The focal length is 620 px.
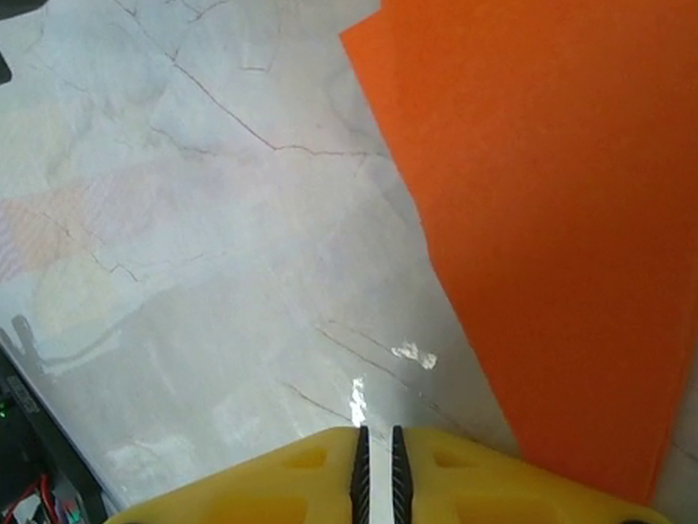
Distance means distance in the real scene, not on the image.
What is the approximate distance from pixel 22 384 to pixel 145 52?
1.170 feet

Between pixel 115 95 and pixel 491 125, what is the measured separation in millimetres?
100

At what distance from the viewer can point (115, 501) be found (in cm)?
31.5

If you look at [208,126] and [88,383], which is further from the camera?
[88,383]

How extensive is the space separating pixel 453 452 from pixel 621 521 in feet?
0.075

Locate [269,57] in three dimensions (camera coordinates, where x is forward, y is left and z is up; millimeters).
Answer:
(89, 12, 30)

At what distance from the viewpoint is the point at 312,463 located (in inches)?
3.21

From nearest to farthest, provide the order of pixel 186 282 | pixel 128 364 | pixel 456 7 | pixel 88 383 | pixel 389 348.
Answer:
pixel 456 7 < pixel 389 348 < pixel 186 282 < pixel 128 364 < pixel 88 383

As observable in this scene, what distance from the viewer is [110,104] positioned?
0.456 ft

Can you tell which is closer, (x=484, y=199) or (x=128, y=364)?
(x=484, y=199)

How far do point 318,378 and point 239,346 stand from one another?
2.8cm

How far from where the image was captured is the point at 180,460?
0.656 ft

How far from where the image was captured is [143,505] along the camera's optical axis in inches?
2.75

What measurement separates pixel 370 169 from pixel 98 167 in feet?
0.344

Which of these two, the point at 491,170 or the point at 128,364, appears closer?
the point at 491,170

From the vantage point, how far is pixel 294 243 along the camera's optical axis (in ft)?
0.335

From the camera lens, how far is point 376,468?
10.9 centimetres

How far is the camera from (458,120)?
0.219 ft

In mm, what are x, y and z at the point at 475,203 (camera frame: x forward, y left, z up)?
(69, -14, 7)

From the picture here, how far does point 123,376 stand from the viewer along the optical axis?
0.216m

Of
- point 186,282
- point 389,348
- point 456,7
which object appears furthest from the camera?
point 186,282

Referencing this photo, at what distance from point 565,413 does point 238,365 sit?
8.4 centimetres

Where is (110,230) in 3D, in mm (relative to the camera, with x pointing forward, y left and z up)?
(171, 65, 9)
